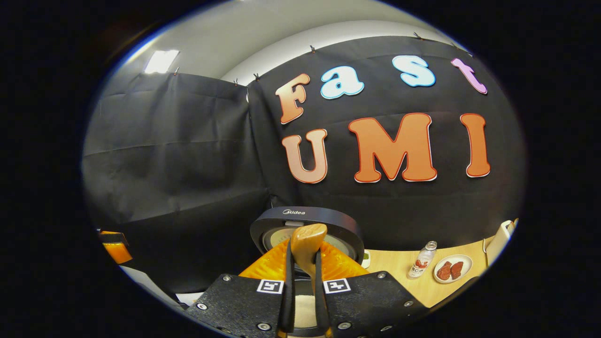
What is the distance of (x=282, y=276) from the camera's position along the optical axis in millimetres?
73

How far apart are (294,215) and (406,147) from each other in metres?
0.53

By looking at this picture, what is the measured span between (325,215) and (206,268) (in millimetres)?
809

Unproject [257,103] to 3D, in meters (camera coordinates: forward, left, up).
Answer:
(0.909, 0.316, 0.538)

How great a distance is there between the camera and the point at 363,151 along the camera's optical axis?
58.1 cm

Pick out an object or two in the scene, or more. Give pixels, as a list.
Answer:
- plate (452, 269)
- small bottle (421, 259)

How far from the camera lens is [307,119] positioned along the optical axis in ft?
2.34

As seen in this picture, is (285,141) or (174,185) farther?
(285,141)

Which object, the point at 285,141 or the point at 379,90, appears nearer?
the point at 379,90

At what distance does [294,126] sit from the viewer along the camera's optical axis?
2.508ft

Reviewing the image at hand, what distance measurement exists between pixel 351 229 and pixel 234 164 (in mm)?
773

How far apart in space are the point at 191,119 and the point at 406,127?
1.03m

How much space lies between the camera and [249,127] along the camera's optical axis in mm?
928

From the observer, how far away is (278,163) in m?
0.89

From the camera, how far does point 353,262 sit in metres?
0.09

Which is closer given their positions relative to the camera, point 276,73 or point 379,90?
point 379,90

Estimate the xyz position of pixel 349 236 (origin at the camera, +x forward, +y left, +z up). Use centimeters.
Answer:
(18.7, -6.6, -10.4)

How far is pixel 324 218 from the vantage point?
0.651ft
